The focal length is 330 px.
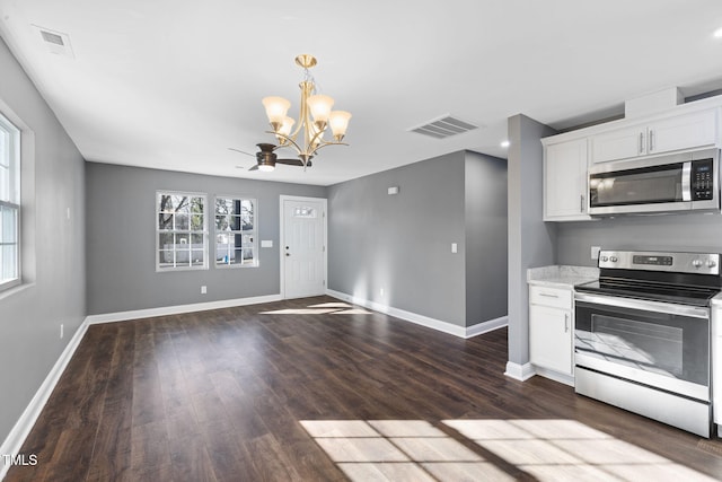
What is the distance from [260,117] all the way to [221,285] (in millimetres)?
3943

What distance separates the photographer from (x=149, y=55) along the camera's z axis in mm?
2170

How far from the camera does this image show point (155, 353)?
384 centimetres

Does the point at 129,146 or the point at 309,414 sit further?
the point at 129,146

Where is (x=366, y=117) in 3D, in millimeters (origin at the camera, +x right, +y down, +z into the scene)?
(50, -1210, 3270)

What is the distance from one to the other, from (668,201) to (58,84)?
4.85m

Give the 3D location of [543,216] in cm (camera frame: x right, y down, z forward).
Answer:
(186, -25, 339)

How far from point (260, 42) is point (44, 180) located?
2426mm

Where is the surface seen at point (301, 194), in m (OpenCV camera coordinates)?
(-1.27, -1.00, 7.15)

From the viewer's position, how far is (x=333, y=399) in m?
2.80

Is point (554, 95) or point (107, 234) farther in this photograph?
point (107, 234)

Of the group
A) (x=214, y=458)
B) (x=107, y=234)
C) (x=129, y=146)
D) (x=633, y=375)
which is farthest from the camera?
(x=107, y=234)

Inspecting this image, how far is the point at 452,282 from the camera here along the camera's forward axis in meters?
4.57

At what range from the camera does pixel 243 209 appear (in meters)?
6.51

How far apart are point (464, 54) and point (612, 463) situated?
2.68 meters

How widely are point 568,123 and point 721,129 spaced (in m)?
1.19

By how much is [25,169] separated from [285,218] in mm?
4560

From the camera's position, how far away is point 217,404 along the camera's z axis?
2693 millimetres

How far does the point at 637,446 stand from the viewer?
7.05ft

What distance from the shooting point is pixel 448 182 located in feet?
15.3

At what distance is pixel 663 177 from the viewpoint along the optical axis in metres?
2.62

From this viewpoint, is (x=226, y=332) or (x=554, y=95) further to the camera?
(x=226, y=332)

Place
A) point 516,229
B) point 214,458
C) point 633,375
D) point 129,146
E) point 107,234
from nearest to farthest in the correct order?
point 214,458
point 633,375
point 516,229
point 129,146
point 107,234
